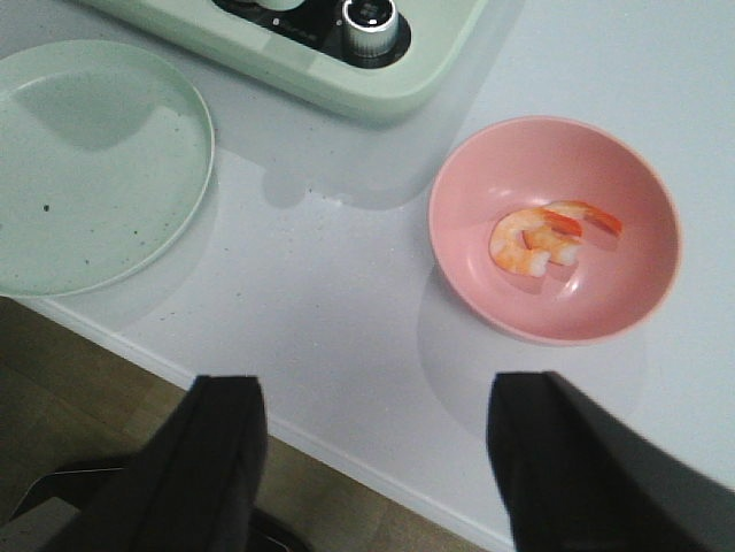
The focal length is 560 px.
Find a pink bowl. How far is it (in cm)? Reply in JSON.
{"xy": [526, 161], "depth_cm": 34.2}
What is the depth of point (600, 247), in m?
0.341
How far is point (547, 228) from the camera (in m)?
0.347
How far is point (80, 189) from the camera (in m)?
0.364
